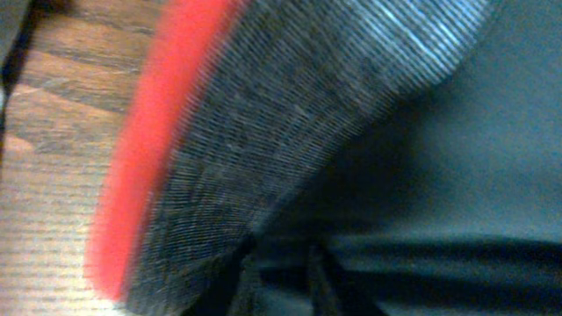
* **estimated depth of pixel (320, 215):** 10.1 cm
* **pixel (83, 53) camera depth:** 9.2 cm
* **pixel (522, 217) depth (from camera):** 10.3 cm
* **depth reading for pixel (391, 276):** 10.6 cm
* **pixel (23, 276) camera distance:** 9.6 cm
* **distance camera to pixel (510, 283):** 10.6 cm
